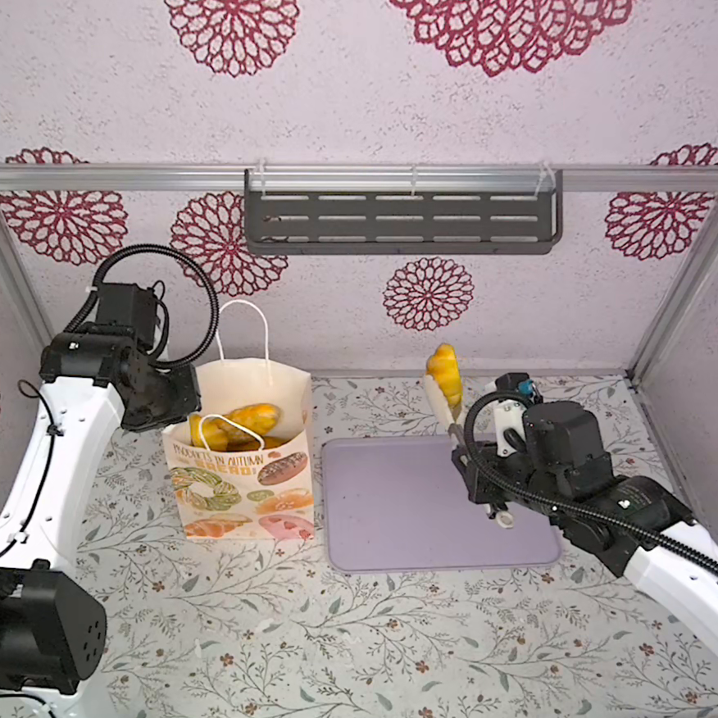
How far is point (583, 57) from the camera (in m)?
0.833
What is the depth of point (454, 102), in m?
0.880
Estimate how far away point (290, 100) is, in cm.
87.5
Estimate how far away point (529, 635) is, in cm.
90.2
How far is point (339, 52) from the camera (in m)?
0.827
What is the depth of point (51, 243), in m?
1.055
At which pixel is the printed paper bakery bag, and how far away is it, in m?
(222, 492), 0.871 m
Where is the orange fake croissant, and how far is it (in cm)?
(260, 415), 92.3 cm
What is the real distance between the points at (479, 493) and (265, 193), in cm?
58.0
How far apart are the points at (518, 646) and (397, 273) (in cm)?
66.2
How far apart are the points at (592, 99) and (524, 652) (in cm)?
80.3
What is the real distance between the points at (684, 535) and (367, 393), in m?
0.753
